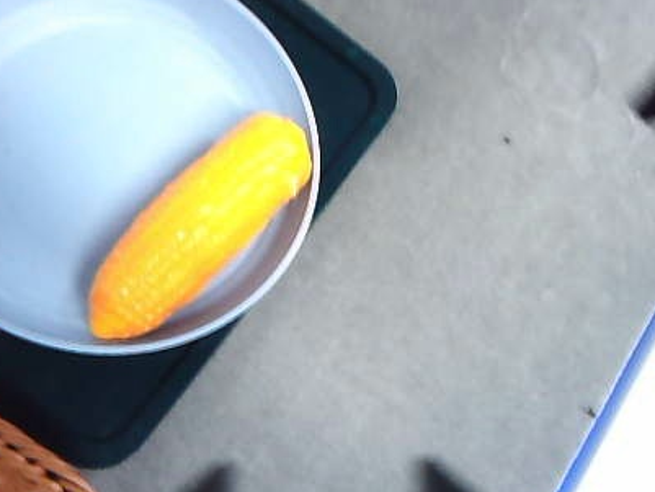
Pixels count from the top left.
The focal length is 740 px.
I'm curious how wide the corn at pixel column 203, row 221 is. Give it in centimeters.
4.5 cm
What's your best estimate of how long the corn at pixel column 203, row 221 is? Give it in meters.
0.141 m
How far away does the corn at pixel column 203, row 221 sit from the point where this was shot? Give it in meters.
0.345 m
